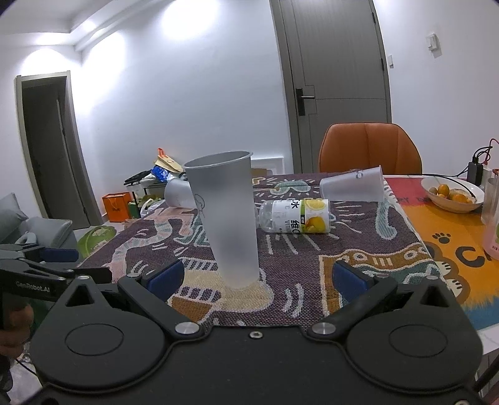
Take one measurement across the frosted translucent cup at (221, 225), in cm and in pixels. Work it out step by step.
Actual size ≈ 18.6 cm
Opposite edges: (217, 154), (225, 284)
Size in the image = √((225 − 217)² + (284 − 154)²) = 130 px
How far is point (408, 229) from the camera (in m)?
0.347
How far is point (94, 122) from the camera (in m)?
2.166
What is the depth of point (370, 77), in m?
1.531
